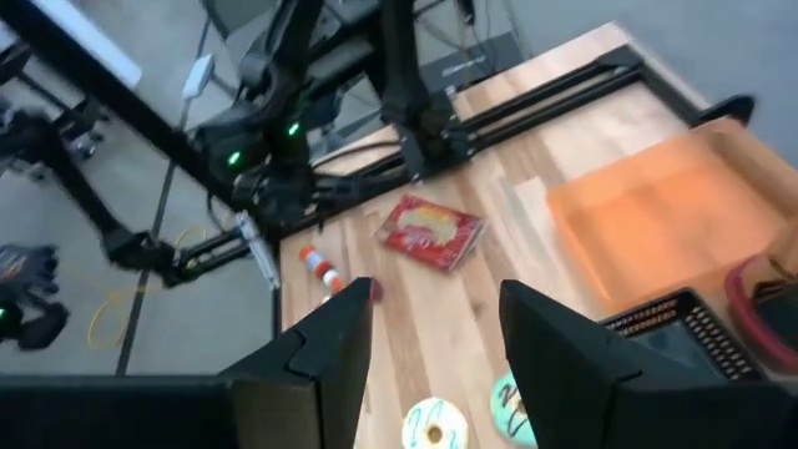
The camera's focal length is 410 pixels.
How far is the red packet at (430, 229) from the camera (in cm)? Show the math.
Real span ≈ 9.9 cm
Edge pixels: (418, 258), (440, 206)
Span in pixels = sqrt((440 - 418)^2 + (258 - 206)^2) = 56 px
Distance = focal length * real span / span in pixels = 410 * 9.9 / 56 = 72.5 cm
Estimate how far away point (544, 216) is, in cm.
62.5
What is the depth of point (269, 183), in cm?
53.5
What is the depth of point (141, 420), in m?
0.036
